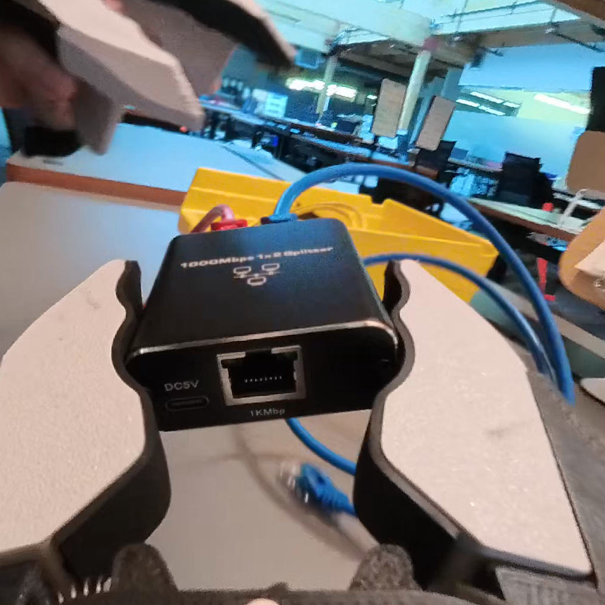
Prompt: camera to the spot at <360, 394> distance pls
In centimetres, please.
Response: approximately 9.7cm

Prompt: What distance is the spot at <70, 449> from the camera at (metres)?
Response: approximately 0.071m

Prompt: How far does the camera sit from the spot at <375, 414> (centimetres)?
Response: approximately 8.2cm

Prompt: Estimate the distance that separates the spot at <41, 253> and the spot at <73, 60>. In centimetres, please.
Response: approximately 35.4cm

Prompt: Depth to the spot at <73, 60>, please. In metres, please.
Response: approximately 0.162m

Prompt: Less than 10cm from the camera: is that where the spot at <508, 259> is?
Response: no

